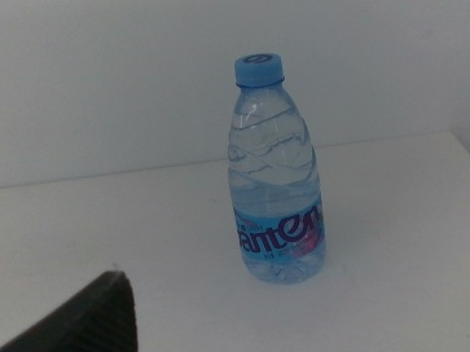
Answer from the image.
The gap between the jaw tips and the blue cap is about 27.2cm.
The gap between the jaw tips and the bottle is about 27.7cm.
